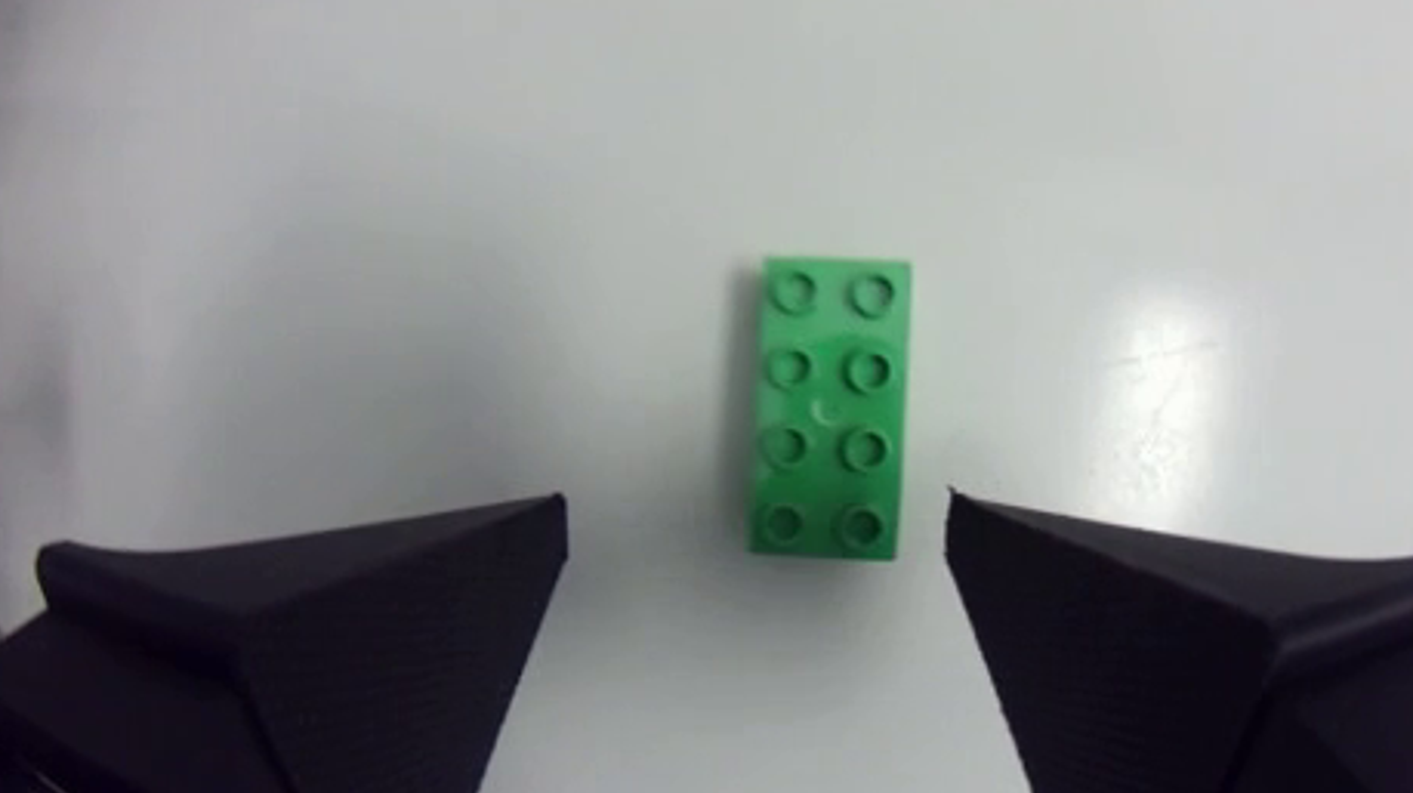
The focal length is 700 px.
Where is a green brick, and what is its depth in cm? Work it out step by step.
Location: (831, 393)
Edge pixels: (821, 557), (838, 261)
Span in the image = √((838 − 821)² + (557 − 261)²) = 296 px
Physical span ≈ 6.3 cm
Distance = focal length × physical span ÷ span in the image = 700 × 6.3 ÷ 296 = 14.9 cm
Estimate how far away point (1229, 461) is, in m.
0.149
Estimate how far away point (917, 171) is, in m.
0.165
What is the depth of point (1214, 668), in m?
0.049
